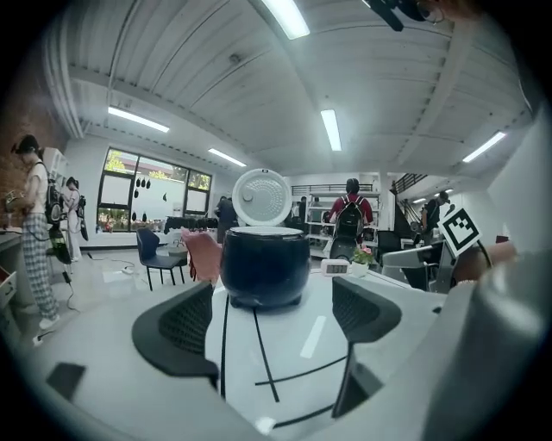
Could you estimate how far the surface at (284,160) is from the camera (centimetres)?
about 386 centimetres
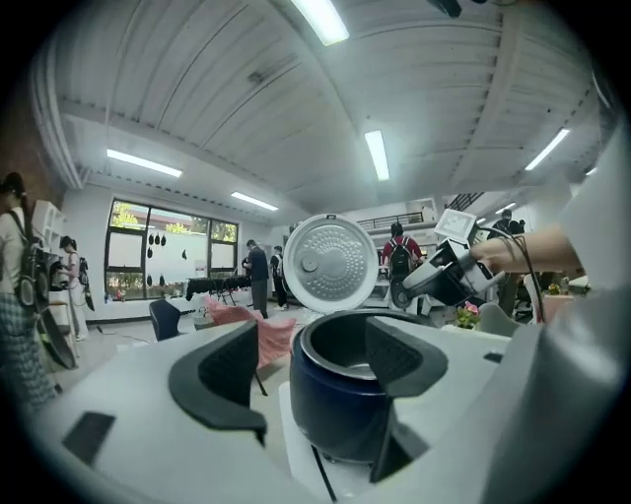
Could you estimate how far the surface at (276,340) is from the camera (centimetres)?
about 117 centimetres
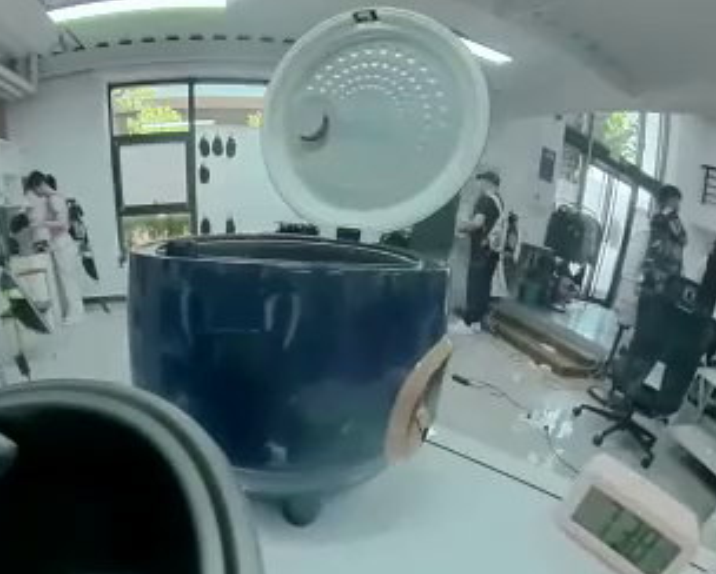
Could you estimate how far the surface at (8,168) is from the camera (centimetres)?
about 243 centimetres
